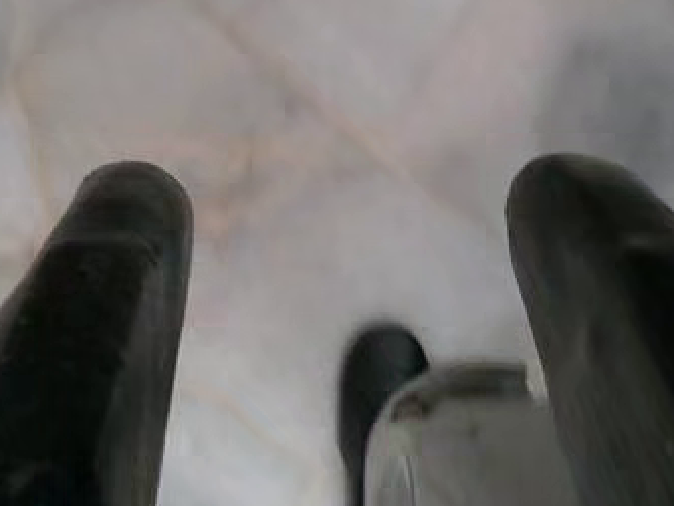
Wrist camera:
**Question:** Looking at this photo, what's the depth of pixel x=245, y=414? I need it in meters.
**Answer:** 0.612 meters

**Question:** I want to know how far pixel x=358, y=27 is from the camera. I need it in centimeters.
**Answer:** 61.1 centimeters

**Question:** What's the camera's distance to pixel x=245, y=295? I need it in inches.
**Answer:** 24.0 inches

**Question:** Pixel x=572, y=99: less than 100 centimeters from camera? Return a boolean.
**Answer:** true

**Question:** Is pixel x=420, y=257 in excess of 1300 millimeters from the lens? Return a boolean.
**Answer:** false

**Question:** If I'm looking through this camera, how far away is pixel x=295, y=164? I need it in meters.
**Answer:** 0.610 meters

